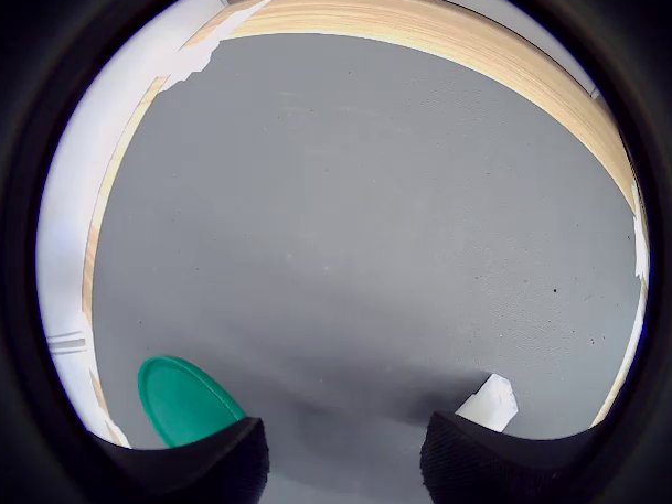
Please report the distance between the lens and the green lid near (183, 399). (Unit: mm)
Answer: 116 mm
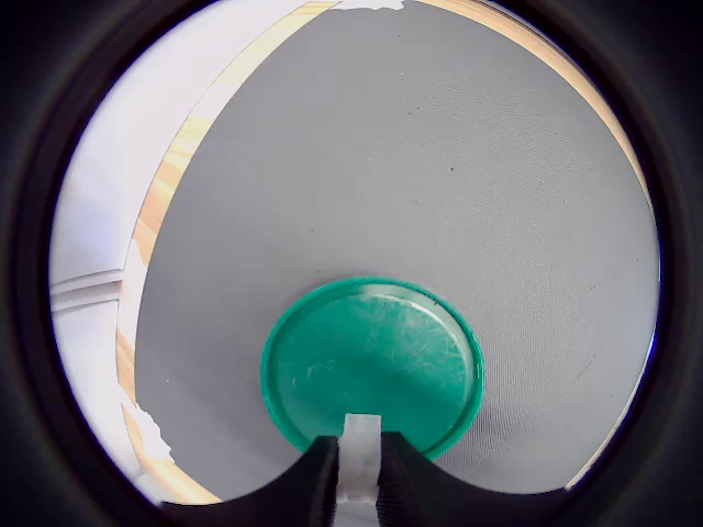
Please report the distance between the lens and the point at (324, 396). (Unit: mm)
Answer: 111 mm
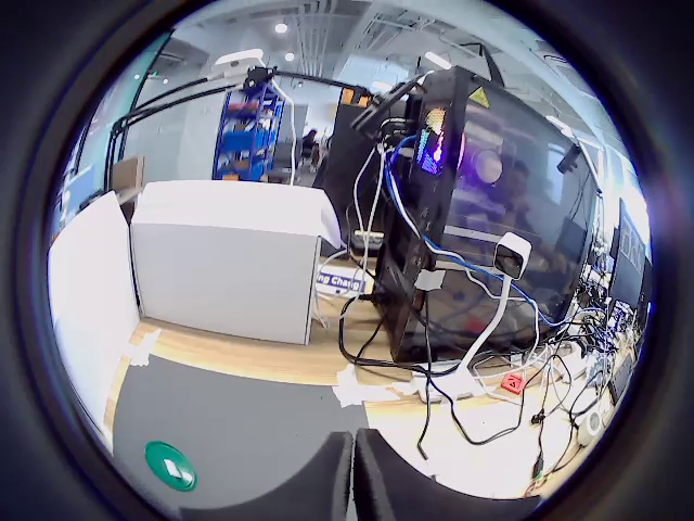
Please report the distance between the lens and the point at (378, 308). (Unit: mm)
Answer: 619 mm
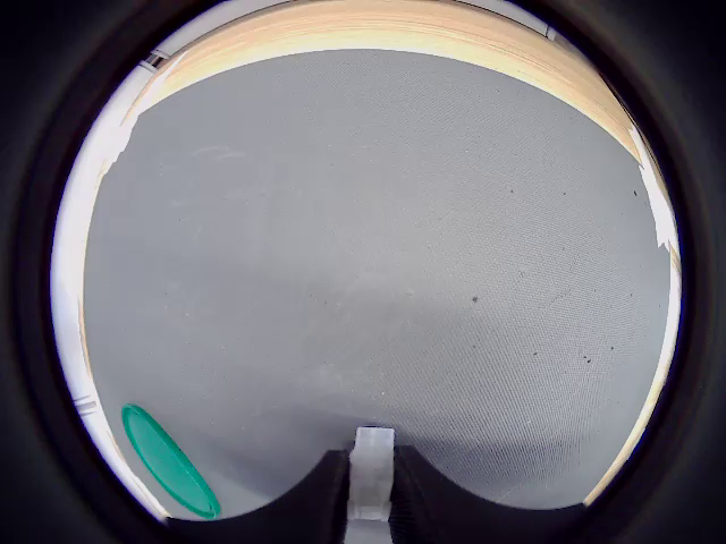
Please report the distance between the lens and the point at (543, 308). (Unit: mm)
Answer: 78 mm
